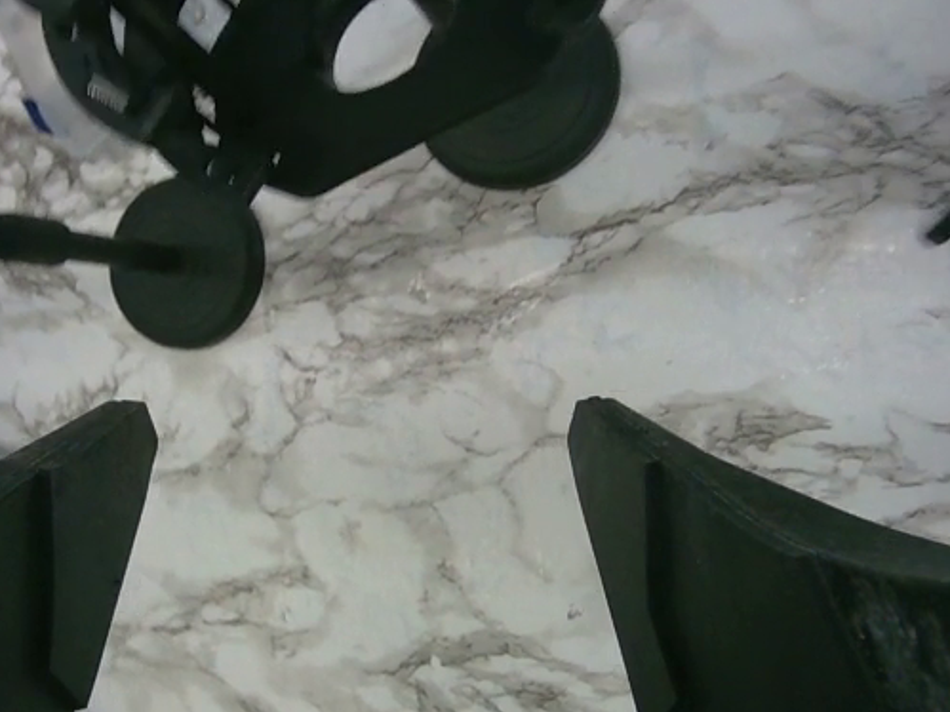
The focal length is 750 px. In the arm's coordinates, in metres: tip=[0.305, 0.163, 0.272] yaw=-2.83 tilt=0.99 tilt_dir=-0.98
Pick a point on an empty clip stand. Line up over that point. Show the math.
Empty clip stand: pixel (191, 259)
Going straight down, the gripper lands at: (573, 385)
Offset right in the image ≈ -0.223 m
Offset up in the image ≈ 0.078 m
Image right, in the arm's axes = (cos(yaw), sin(yaw)) = (cos(-2.83), sin(-2.83)) = (-0.952, -0.307)
Image up, in the arm's axes = (-sin(yaw), cos(yaw)) = (0.307, -0.952)
Move = offset right · image right + offset up · image up = -0.223 · (-0.952, -0.307) + 0.078 · (0.307, -0.952) = (0.236, -0.006) m
New position = tip + move = (0.305, 0.163) + (0.236, -0.006) = (0.541, 0.157) m
Distance to move = √(0.236² + (-0.006)²) = 0.236 m
Lined up already (within 0.02 m)? 0.236 ≥ 0.02, so no
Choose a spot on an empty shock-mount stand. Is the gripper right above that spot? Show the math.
Empty shock-mount stand: pixel (328, 12)
Going straight down, the gripper lands at: (573, 385)
Offset right in the image ≈ -0.006 m
Offset up in the image ≈ 0.085 m
Image right, in the arm's axes = (cos(yaw), sin(yaw)) = (cos(-2.83), sin(-2.83)) = (-0.952, -0.307)
Image up, in the arm's axes = (-sin(yaw), cos(yaw)) = (0.307, -0.952)
Move = offset right · image right + offset up · image up = -0.006 · (-0.952, -0.307) + 0.085 · (0.307, -0.952) = (0.032, -0.079) m
New position = tip + move = (0.305, 0.163) + (0.032, -0.079) = (0.337, 0.084) m
Distance to move = √(0.032² + (-0.079)²) = 0.085 m
Lined up (within 0.02 m)? 0.085 ≥ 0.02, so no
